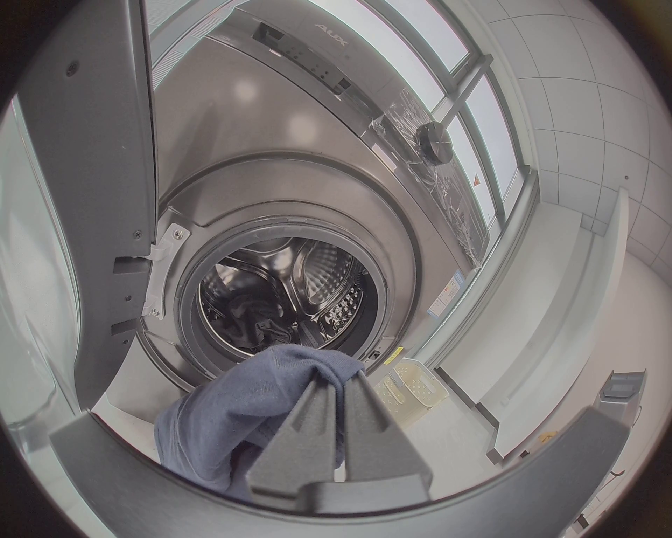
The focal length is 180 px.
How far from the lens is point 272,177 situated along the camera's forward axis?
0.169 meters

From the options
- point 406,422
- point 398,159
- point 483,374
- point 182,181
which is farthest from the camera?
point 483,374

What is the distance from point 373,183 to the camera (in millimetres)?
201

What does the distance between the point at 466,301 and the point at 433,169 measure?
2.059 metres

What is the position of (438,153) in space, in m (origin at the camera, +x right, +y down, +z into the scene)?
(0.131, -0.147, 0.190)

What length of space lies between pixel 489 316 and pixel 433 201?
2.454 meters

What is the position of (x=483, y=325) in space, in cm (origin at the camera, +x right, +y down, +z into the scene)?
(182.8, 70.8, 180.6)

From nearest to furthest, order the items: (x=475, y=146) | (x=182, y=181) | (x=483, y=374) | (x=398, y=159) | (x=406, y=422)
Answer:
(x=182, y=181), (x=398, y=159), (x=406, y=422), (x=475, y=146), (x=483, y=374)

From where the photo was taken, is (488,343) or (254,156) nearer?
(254,156)

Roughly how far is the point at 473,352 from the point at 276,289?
2428 millimetres

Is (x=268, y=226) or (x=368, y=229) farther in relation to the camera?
(x=368, y=229)

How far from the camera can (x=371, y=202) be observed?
0.216 meters

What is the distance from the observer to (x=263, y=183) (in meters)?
0.168

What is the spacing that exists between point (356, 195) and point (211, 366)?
1.077ft

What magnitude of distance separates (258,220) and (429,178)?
0.221 metres

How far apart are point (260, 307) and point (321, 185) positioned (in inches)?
13.00

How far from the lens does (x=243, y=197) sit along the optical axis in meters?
0.168

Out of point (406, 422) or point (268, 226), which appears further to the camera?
point (406, 422)

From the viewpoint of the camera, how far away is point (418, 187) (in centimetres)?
21.7

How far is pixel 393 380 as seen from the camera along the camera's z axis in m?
0.586

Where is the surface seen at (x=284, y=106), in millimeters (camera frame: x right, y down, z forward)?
(-50, -157, 135)

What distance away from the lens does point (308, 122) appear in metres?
0.150

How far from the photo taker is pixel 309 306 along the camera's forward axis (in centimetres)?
60.4
